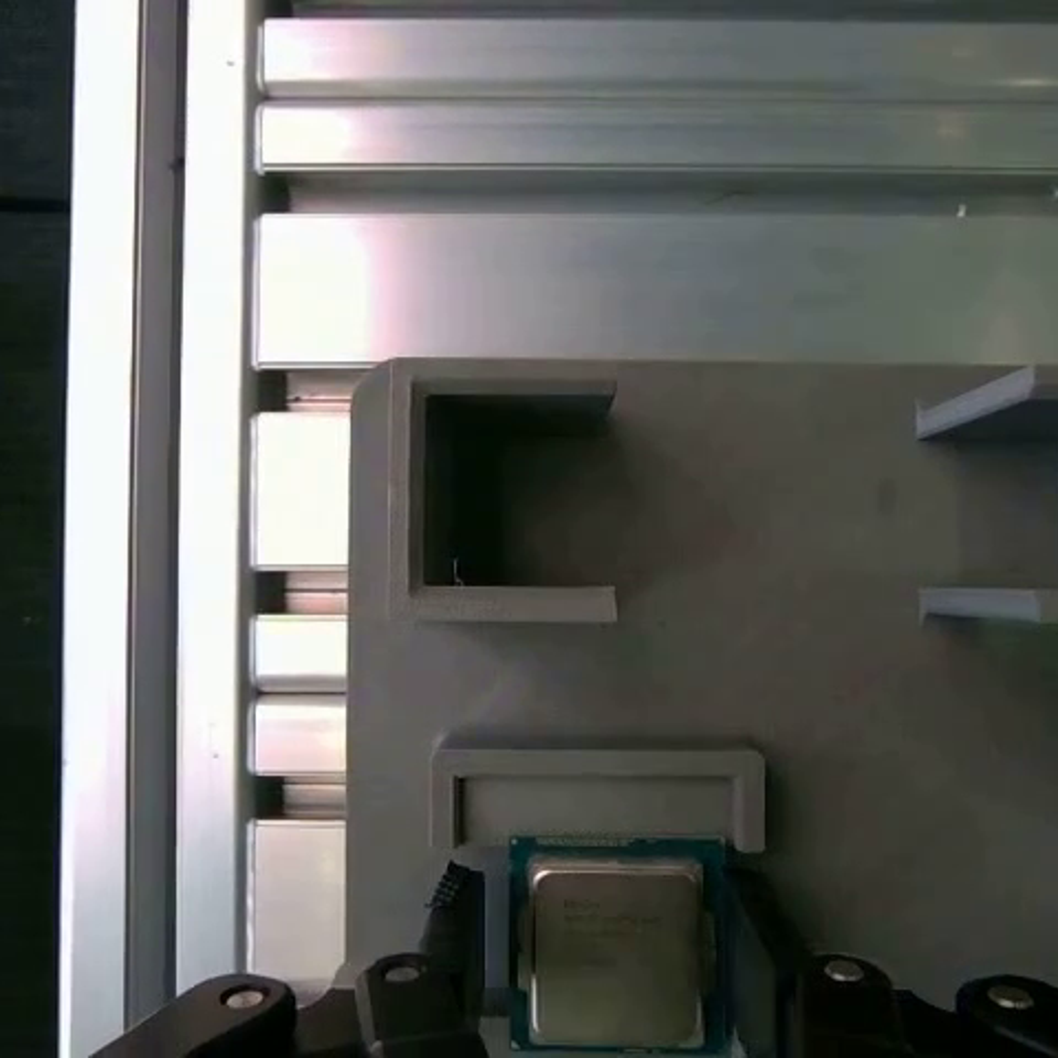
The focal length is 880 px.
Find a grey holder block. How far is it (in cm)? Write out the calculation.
Pixel: (490, 794)
Edges: (430, 798), (763, 800)
Apparent size = sqrt((763 - 430)**2 + (800 - 798)**2) = 333 px
Real size ~ 5.8 cm
Distance from the camera = focal length * real size / apparent size = 880 * 5.8 / 333 = 15.3 cm
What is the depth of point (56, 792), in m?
1.004
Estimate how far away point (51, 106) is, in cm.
104.1
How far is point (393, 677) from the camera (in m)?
0.163
